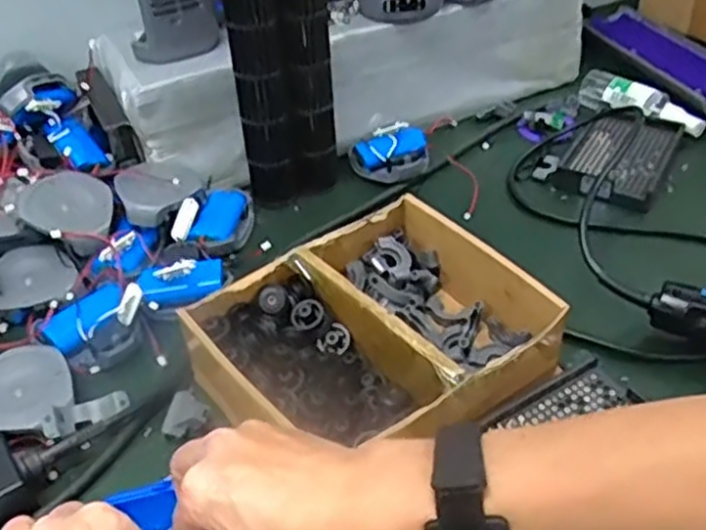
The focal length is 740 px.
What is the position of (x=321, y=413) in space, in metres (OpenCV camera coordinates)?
(-0.021, 0.097, 0.483)

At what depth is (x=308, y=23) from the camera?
606mm

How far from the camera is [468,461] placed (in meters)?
0.313

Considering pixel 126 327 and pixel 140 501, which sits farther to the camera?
pixel 126 327

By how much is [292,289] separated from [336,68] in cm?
23.5

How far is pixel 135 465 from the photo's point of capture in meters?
0.484

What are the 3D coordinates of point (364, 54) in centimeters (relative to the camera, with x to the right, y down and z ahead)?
(1.1, -19.9, 69.6)

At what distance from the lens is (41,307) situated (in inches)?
22.59

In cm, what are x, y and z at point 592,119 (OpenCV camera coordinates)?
(24.6, -14.9, 75.9)

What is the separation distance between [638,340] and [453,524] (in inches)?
12.17

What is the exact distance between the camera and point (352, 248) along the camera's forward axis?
0.565 meters

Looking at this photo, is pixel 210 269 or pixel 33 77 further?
pixel 33 77

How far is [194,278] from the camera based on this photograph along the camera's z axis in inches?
23.07

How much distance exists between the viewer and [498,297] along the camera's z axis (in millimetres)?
534

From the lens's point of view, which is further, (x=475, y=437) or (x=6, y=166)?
(x=6, y=166)

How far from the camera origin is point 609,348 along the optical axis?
54.2 centimetres

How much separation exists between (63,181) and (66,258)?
0.222ft

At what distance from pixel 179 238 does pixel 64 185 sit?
104mm

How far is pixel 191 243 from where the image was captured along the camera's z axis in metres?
0.629

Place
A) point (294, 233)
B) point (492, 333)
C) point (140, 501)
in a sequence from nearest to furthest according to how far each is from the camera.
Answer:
point (140, 501), point (492, 333), point (294, 233)

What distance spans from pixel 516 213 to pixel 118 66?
38.5 cm

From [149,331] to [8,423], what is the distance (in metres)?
0.116

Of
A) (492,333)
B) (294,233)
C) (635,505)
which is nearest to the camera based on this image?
(635,505)
